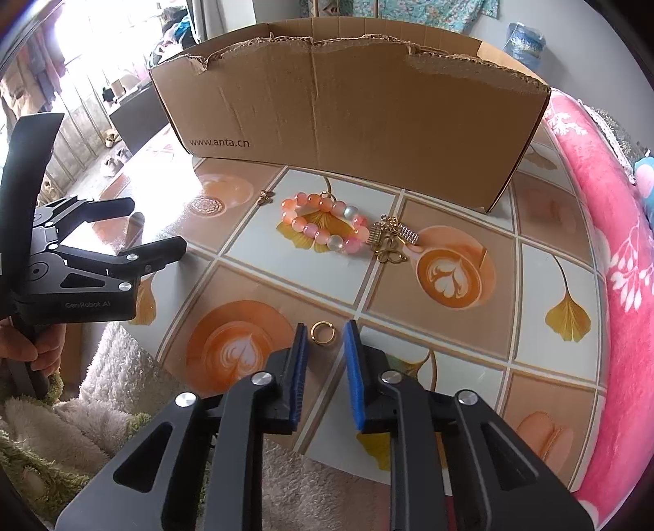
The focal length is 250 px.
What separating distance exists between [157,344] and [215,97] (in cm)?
17.6

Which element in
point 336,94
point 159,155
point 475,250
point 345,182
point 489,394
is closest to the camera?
point 489,394

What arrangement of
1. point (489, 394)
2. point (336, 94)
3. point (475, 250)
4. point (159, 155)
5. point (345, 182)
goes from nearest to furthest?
point (489, 394), point (336, 94), point (475, 250), point (345, 182), point (159, 155)

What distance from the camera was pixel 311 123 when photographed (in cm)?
14.6

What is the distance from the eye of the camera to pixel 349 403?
10.6 centimetres

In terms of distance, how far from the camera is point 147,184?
0.20 m

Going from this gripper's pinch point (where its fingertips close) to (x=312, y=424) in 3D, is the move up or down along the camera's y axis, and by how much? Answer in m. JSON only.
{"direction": "down", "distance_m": 0.036}

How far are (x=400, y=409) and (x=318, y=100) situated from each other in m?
0.16

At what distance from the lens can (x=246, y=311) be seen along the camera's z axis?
0.13 metres

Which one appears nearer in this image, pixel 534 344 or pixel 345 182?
pixel 534 344

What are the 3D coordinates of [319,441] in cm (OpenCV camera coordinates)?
(-0.3, 8.0, 9.7)

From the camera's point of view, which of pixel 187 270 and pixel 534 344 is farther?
pixel 187 270

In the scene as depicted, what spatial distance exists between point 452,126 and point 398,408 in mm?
141

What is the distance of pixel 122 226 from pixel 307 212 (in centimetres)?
18.1

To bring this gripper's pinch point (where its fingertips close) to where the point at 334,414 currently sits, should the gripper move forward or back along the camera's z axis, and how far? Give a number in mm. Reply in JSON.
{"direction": "back", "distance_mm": 25}

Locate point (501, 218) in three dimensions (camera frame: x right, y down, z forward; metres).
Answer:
(0.134, -0.039, 0.153)

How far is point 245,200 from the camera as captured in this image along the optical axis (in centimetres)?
17.5

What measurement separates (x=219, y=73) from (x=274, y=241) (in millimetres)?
127

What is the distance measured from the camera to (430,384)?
10.7 centimetres

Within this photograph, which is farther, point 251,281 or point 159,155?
point 159,155

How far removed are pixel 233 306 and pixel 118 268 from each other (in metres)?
0.07

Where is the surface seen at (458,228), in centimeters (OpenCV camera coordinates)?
(9.1, -2.8, 15.1)

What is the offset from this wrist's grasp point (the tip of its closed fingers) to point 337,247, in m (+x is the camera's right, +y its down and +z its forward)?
(0.006, -0.049, 0.015)

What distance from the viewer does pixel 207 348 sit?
0.401ft

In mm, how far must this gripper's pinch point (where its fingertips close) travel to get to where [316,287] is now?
29

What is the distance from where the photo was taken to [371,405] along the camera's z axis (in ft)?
0.23

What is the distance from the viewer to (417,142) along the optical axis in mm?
131
